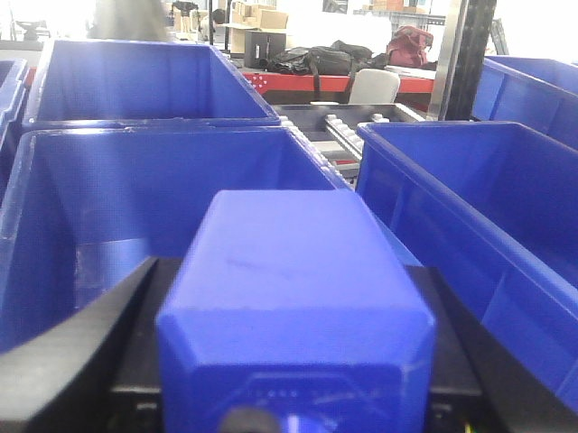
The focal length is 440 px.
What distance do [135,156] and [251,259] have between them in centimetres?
54.7

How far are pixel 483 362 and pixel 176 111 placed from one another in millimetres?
1067

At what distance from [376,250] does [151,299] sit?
0.172 feet

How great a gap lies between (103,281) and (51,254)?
0.253 ft

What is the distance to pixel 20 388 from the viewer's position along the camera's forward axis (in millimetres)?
65

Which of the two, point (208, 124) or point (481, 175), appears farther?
point (481, 175)

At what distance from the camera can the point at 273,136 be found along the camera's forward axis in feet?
2.148

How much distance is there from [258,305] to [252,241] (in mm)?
22

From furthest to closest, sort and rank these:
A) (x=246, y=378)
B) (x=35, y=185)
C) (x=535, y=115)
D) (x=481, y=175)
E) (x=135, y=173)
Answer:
(x=535, y=115), (x=481, y=175), (x=135, y=173), (x=35, y=185), (x=246, y=378)

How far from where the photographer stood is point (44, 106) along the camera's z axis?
0.661m

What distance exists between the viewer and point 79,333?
0.080 metres

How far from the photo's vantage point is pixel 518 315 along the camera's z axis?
451 millimetres

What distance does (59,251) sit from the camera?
0.578 m

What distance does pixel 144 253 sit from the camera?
2.061ft

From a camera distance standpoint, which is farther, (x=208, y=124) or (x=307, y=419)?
(x=208, y=124)

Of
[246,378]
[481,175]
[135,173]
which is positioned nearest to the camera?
[246,378]

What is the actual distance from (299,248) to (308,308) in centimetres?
1.9

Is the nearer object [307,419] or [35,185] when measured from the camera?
[307,419]

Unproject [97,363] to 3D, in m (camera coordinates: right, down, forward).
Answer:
(-0.031, 0.028, 0.076)

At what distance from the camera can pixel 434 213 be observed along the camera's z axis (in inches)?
22.01

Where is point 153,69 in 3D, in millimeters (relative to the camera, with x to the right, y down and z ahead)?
(-288, -292, 1028)

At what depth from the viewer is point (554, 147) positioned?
76.2 cm

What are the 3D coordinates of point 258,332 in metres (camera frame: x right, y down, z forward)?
(-0.003, 0.021, 0.069)
